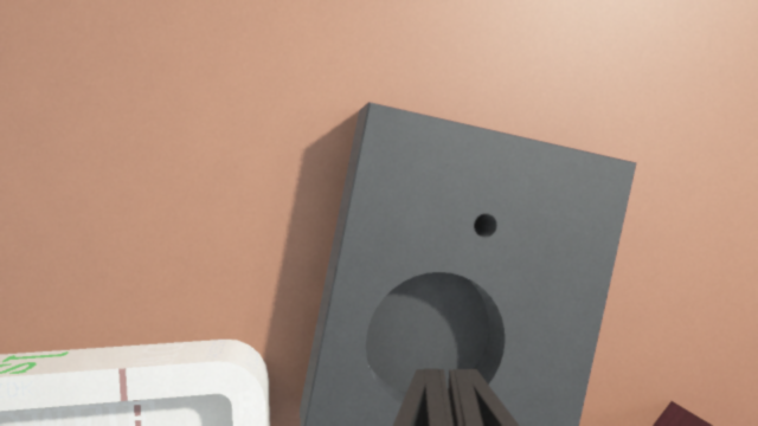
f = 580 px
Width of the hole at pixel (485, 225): 0.6 centimetres
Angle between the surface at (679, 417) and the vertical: 0 deg
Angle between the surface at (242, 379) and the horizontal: 0 deg
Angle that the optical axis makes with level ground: 80 deg
